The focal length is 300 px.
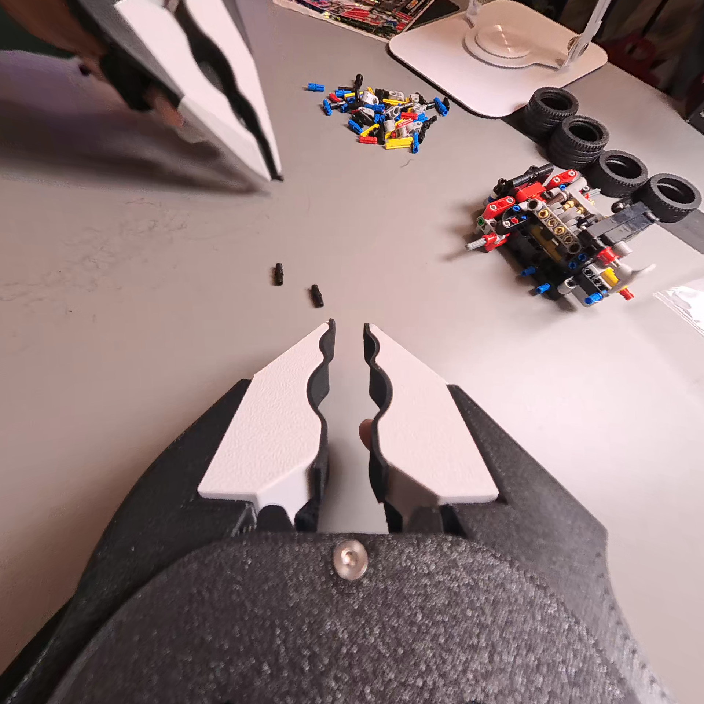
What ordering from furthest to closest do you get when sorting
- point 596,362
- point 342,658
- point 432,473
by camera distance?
point 596,362 > point 432,473 > point 342,658

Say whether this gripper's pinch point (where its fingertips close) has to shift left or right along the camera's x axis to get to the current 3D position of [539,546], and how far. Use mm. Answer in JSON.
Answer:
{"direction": "right", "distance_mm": 35}

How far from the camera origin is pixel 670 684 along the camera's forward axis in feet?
0.441

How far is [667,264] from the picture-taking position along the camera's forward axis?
23.2 cm

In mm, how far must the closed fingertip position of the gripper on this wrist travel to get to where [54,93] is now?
370

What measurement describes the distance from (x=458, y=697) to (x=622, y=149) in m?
0.424

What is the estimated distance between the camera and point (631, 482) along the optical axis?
168 mm

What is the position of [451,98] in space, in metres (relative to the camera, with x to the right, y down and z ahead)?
(0.102, -0.260, 0.303)

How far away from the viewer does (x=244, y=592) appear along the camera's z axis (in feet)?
0.150

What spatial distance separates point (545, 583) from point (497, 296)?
0.195 m

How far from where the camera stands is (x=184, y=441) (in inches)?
2.93

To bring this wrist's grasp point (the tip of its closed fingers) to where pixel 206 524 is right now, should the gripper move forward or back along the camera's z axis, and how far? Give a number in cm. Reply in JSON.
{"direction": "back", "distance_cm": 9.5}

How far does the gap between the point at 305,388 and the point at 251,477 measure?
3.2 centimetres

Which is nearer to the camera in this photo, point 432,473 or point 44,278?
point 432,473

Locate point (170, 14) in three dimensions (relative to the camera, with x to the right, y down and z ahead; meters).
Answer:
(-0.100, -0.185, 0.162)

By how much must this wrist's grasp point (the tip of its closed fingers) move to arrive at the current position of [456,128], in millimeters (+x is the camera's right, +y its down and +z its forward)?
(101, -200, 131)

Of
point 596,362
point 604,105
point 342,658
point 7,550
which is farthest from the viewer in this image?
point 604,105

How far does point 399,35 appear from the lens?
1.105ft

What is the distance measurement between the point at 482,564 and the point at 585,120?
372 millimetres

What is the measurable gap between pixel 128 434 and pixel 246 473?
0.140 meters

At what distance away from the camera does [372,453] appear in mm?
78

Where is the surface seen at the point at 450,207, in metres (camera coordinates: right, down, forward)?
(0.081, -0.119, 0.244)

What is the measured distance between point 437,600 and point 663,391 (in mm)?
238

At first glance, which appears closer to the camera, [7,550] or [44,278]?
[7,550]

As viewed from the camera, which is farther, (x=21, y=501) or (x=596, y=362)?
(x=596, y=362)

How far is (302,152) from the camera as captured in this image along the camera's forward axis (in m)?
0.259

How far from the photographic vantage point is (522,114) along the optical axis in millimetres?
298
